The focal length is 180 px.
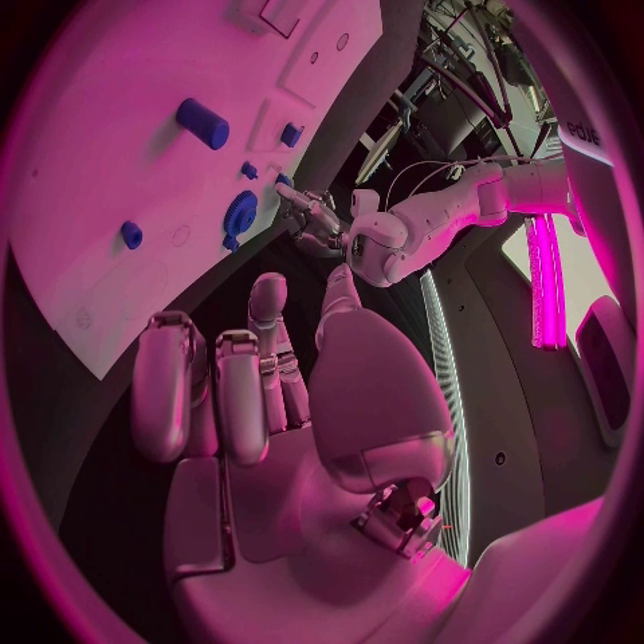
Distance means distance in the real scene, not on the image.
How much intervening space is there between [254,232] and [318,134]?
207 millimetres

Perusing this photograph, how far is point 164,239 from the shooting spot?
0.134 m

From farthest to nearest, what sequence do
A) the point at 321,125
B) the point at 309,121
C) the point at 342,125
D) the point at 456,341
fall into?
1. the point at 456,341
2. the point at 342,125
3. the point at 321,125
4. the point at 309,121

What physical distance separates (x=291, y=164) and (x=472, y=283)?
242.8cm

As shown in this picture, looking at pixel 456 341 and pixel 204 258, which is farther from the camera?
pixel 456 341

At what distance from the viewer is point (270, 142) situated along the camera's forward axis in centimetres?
17.6

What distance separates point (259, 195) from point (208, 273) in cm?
14.3

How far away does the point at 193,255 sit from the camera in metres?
0.200

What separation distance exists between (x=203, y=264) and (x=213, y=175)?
0.407ft

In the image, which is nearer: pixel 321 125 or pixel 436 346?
pixel 321 125

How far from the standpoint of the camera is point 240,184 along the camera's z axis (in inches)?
7.83

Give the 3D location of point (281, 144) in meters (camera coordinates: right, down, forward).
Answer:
(-0.048, -0.193, 0.197)

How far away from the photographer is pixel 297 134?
0.186 metres

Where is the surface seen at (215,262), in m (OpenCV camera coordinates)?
(-0.168, -0.079, 0.266)

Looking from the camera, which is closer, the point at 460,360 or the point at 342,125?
the point at 342,125

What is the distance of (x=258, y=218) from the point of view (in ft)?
1.036

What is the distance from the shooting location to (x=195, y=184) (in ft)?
0.425

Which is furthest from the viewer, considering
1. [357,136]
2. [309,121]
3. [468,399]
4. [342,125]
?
[468,399]

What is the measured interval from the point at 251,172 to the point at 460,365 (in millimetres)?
2031

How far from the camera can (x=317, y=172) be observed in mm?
444

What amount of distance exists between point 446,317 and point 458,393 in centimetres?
85.6

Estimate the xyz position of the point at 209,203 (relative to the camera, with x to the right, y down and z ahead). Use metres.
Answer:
(-0.122, -0.109, 0.168)

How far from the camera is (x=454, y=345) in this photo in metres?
1.621
